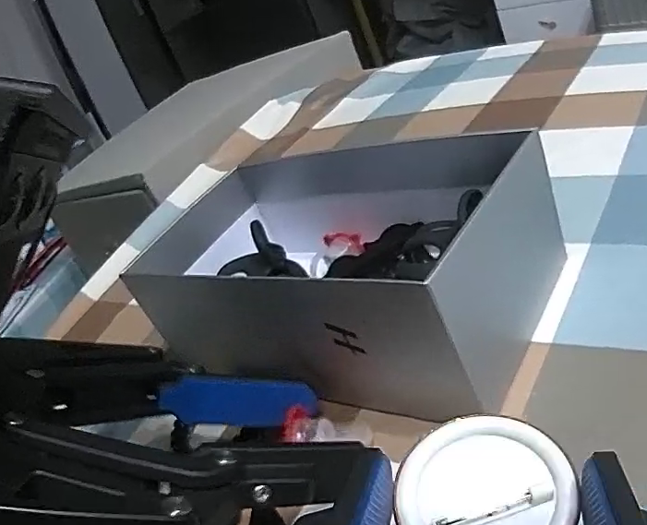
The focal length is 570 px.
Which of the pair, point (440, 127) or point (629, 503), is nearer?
point (629, 503)

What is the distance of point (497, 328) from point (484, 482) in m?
0.073

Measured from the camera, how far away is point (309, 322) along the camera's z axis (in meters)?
0.194

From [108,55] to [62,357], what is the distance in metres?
3.089

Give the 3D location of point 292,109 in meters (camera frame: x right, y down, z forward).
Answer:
(-0.041, -0.171, 0.628)

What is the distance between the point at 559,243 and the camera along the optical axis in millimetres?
224

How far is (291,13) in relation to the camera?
2014mm

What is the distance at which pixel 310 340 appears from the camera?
0.663 feet

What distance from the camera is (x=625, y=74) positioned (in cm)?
37.5

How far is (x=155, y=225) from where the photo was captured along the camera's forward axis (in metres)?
0.519

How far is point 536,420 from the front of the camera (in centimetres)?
17.2

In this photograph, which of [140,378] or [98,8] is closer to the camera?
[140,378]

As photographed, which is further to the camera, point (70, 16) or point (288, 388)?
point (70, 16)

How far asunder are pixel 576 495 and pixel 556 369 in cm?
8.4

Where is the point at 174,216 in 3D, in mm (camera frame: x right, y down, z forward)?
(-141, -44, 522)

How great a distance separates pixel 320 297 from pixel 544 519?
0.323 feet

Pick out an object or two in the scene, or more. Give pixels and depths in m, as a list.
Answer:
- round white pin badge (488, 508): 0.111 m

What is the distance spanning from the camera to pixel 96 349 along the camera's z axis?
0.214 meters
